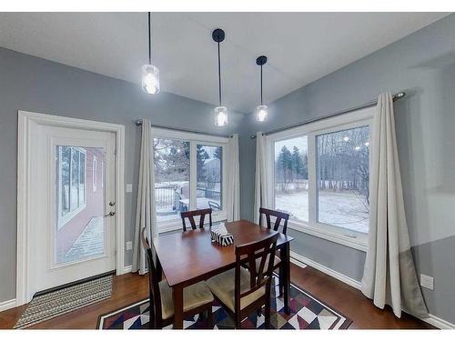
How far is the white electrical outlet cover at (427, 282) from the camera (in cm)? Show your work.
Endpoints: (420, 274), (433, 290)
Actual span ≈ 18.1 cm
Apparent span = √((433 - 420)² + (290 - 274)²) = 21 px
Focal length ≈ 190 px
Depth = focal length · actual span / apparent span = 190 · 18.1 / 21 = 163.8 cm
